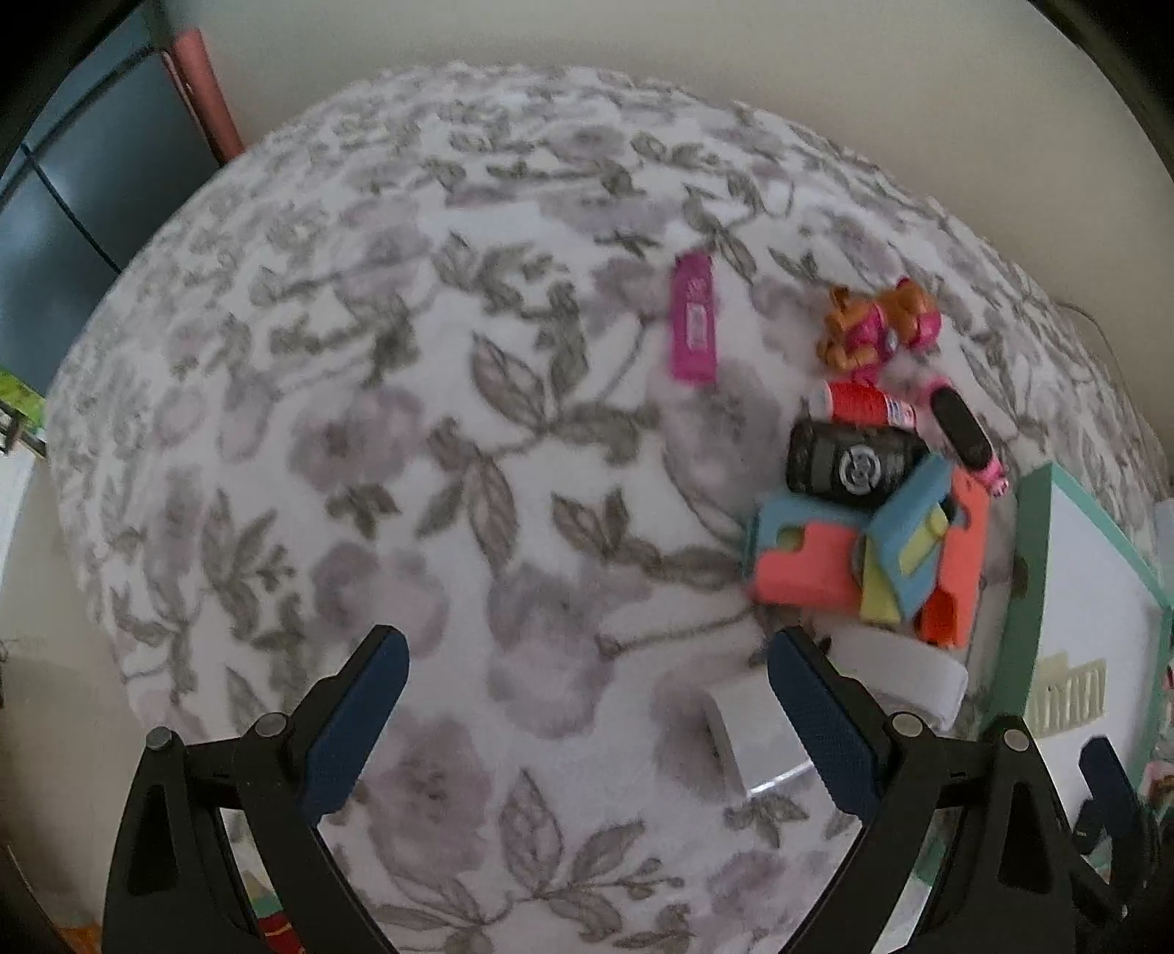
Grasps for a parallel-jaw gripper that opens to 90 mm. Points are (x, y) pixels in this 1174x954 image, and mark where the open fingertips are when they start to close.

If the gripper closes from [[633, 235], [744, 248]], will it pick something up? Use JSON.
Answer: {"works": false, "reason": "misses"}

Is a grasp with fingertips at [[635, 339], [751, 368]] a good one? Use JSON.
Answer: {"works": true}

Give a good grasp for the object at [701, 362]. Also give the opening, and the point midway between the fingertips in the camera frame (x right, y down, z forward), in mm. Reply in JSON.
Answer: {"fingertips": [[651, 308], [732, 320]], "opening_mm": 41, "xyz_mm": [53, -93, 202]}

